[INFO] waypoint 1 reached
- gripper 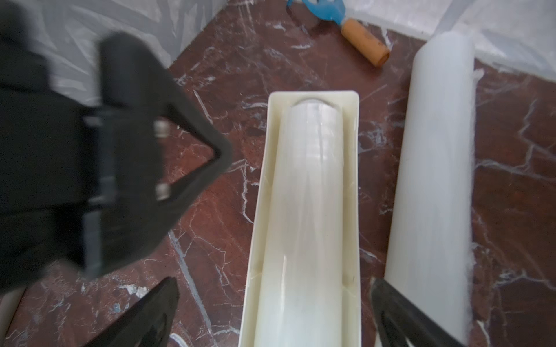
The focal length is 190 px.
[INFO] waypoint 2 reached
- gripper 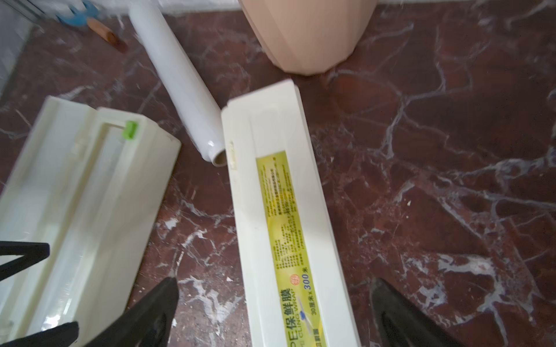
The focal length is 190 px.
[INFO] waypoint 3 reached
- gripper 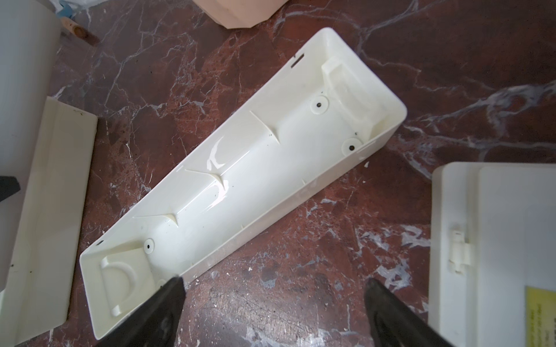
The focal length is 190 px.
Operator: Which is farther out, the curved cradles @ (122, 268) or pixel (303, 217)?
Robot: curved cradles @ (122, 268)
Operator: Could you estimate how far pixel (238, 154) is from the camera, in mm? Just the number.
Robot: 231
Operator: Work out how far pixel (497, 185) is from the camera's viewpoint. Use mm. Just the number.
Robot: 129
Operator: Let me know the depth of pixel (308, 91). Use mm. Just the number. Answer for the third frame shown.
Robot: 200
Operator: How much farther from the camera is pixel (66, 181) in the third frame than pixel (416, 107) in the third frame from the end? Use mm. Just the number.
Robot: 103
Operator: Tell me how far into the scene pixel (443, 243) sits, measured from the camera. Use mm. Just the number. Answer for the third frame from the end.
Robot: 156
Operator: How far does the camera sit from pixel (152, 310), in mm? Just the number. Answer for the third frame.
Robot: 72
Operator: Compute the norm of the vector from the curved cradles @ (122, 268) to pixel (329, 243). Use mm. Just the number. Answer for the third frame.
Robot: 257
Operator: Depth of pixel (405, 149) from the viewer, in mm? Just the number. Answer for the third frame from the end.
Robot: 209
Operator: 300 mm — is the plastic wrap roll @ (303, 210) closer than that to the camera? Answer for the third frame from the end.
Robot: yes
